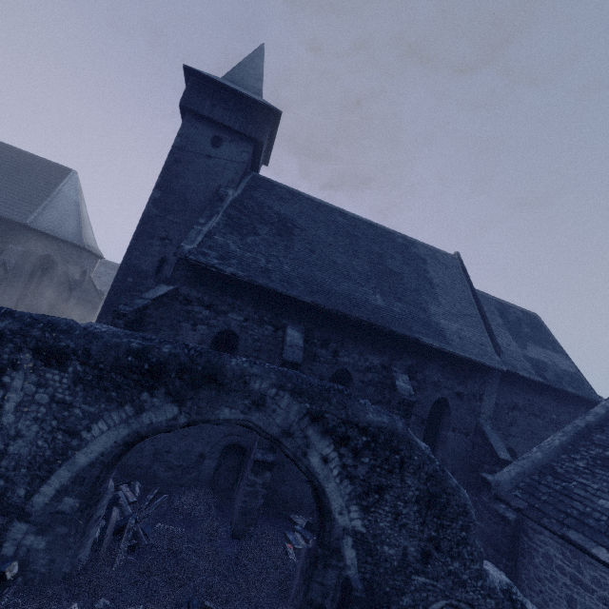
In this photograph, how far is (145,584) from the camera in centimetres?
600

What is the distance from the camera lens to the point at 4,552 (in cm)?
523

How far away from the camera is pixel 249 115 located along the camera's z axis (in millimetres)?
13688

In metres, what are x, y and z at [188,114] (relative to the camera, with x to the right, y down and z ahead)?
(-5.02, -8.24, 13.22)

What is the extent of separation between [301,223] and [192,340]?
724 cm

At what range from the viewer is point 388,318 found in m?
11.9

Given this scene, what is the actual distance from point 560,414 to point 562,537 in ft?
24.4

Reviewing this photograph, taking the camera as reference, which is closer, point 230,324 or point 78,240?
point 230,324

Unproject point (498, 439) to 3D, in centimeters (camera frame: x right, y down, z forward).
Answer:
(745, 518, 1172)

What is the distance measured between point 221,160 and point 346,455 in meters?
12.6

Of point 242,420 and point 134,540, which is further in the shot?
point 134,540

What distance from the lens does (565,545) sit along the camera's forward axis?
26.7 ft

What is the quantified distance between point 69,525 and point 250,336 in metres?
6.23

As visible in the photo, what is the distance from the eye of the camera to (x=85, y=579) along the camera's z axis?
17.9ft

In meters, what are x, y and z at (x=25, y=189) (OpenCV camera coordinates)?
(-16.09, -6.61, 17.55)

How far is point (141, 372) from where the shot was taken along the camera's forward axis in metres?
5.86

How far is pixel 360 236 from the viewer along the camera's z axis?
49.9 feet

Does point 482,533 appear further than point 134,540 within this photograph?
Yes

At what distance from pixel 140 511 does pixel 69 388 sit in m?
4.80

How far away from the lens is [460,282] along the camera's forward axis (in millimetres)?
15969

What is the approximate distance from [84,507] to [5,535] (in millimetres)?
1251

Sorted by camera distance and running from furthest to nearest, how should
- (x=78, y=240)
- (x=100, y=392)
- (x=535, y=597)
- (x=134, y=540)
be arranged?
(x=78, y=240), (x=535, y=597), (x=134, y=540), (x=100, y=392)

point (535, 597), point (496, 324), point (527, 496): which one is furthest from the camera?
point (496, 324)
